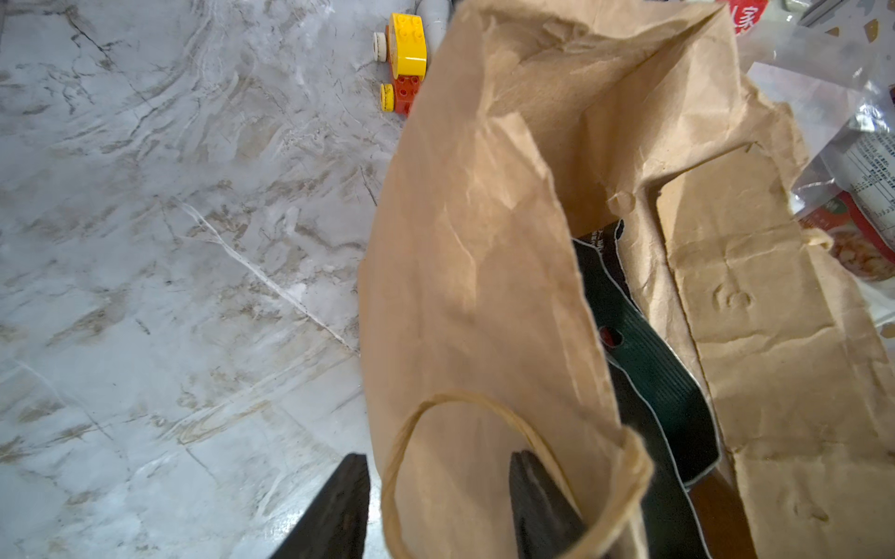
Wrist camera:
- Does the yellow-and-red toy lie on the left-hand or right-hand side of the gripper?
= left
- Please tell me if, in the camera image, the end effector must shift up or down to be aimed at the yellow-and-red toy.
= up
